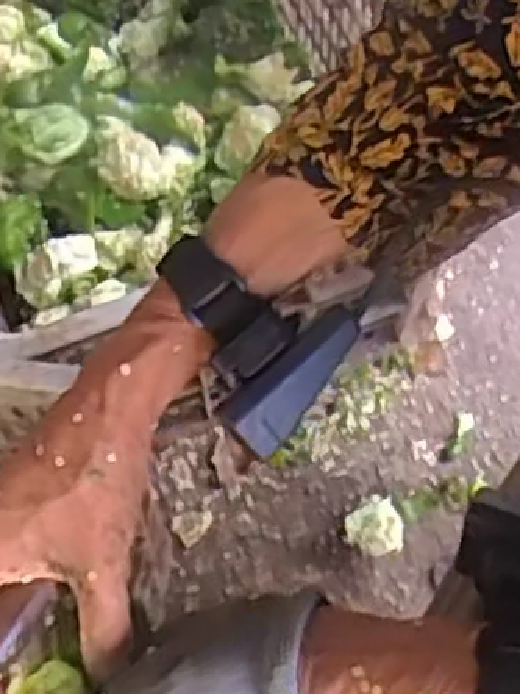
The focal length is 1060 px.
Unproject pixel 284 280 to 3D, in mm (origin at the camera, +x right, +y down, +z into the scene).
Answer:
(11, -29, 456)

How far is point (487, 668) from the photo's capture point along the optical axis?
1.301 feet

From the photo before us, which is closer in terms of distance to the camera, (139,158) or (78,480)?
(78,480)

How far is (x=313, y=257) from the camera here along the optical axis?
1.496 ft

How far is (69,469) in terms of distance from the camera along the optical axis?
1.470 feet

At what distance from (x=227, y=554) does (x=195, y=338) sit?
1.581 ft

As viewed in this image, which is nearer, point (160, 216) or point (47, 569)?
point (47, 569)

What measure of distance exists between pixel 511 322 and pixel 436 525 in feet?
0.642

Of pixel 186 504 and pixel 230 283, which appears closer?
pixel 230 283

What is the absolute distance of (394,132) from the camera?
1.417 ft

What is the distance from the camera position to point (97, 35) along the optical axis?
3.300 ft

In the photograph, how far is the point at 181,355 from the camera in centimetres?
45.2

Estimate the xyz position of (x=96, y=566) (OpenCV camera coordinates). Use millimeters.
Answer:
(-67, 88, 455)

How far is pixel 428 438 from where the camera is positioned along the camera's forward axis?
3.109 feet

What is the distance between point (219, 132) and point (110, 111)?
95 millimetres

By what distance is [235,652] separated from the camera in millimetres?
438

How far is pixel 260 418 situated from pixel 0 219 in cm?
44.9

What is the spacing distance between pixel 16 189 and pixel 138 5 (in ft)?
0.945

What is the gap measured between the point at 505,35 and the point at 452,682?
238 millimetres

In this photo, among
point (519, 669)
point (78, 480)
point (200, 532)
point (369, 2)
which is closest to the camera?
point (519, 669)

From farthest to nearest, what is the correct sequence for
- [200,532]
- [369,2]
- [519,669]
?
[200,532] → [369,2] → [519,669]

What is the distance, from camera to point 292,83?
87.2 centimetres

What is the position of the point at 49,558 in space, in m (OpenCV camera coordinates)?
(-0.087, 0.086, 0.459)
